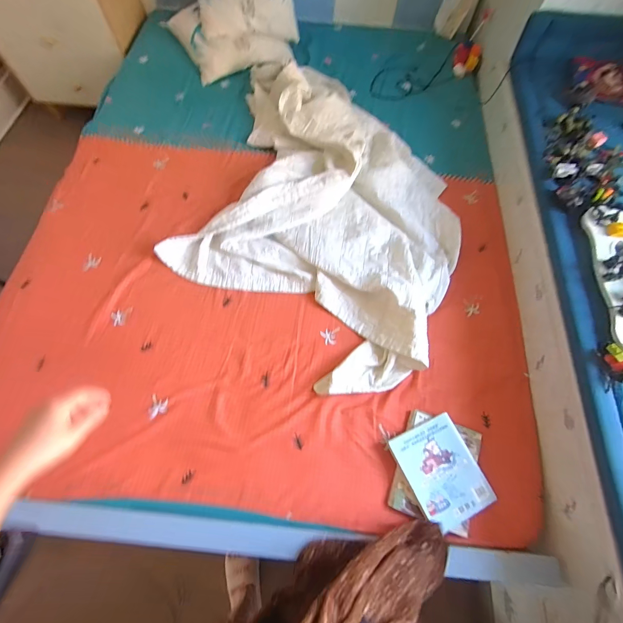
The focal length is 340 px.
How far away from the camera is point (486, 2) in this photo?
135.7 centimetres

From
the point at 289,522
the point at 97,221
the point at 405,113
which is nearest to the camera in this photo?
the point at 289,522

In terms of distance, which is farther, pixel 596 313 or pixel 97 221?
pixel 97 221

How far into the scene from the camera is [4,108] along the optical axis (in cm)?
171.6

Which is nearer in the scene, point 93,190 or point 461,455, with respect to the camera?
point 461,455

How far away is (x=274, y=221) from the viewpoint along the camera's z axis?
3.456ft

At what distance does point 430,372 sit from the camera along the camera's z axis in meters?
0.91

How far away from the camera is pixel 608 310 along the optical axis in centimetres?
73.8

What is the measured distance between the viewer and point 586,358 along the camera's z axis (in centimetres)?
71.4

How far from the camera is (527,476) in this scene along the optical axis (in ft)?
2.67

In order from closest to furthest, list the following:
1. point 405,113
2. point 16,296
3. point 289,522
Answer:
point 289,522 → point 16,296 → point 405,113

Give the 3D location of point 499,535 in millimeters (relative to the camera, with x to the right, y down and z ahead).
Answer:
(439, 524, 784)

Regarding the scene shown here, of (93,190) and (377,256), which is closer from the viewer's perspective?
(377,256)

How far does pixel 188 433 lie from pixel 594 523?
884 mm

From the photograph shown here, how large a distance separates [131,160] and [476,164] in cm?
123.5

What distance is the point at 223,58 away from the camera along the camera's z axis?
1372 millimetres

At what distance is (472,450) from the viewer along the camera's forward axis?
2.698ft

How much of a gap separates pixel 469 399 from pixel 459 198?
2.271ft

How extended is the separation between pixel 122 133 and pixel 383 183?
96.2 centimetres

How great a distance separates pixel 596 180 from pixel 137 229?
1330 mm

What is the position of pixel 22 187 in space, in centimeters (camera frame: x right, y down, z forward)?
(-152.5, -65.1, 176.8)

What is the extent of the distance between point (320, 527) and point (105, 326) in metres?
0.76

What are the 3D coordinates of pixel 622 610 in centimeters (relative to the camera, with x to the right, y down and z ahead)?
(53.3, 51.3, 57.6)
